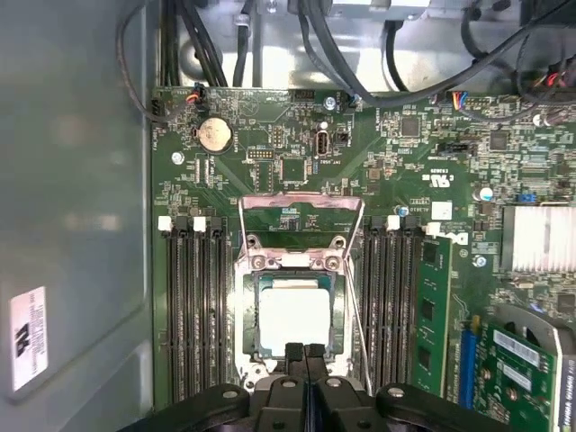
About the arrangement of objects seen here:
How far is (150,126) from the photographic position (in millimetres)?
223

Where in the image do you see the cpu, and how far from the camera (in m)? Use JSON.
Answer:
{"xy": [294, 316], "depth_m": 0.223}

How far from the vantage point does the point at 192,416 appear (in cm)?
9.1

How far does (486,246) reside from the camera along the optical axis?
232 mm

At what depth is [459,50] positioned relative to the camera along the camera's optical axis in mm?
238

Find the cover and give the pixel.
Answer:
(300,202)

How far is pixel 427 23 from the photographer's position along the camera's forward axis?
23.6 centimetres

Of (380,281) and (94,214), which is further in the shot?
(380,281)

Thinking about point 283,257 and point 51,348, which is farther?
point 283,257

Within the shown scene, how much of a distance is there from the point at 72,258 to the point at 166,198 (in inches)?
3.47

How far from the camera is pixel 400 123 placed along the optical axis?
226mm

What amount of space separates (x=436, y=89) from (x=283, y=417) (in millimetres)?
203

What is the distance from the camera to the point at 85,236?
153 mm

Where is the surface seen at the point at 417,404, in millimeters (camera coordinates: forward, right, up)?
(101, 37, -53)

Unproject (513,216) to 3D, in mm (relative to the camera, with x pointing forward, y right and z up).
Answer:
(223, 143, 2)

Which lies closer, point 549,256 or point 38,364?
point 38,364

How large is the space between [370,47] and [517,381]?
0.709 ft

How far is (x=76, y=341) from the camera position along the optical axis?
14.6 centimetres

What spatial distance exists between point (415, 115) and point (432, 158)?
30mm
